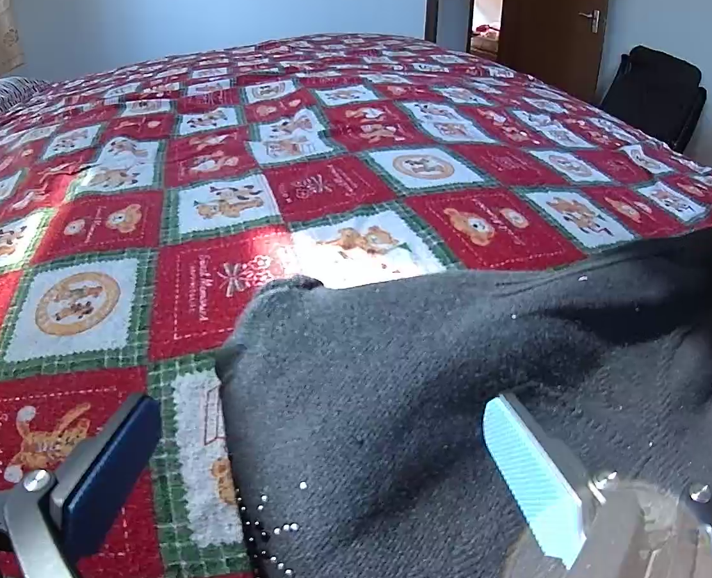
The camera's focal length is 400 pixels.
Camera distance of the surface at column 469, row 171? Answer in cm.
32.3 centimetres
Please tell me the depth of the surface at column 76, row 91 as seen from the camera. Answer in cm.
73.2 centimetres
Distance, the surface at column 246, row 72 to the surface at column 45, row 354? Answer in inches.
29.0 inches
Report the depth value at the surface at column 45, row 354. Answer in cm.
14.6 centimetres
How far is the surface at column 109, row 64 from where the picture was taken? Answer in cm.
160.5 centimetres
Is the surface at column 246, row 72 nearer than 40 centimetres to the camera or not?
nope
